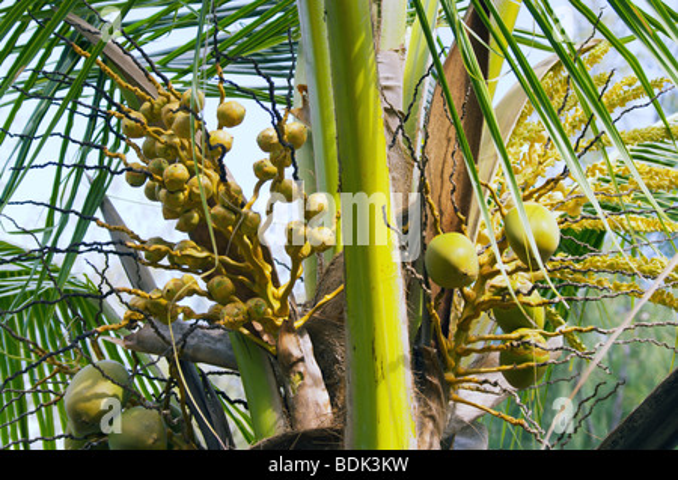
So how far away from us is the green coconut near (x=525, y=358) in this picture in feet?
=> about 8.3 feet
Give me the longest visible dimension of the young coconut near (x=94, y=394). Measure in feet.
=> about 0.6 feet
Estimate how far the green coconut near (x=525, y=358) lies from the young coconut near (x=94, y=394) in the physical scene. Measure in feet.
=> about 3.2 feet
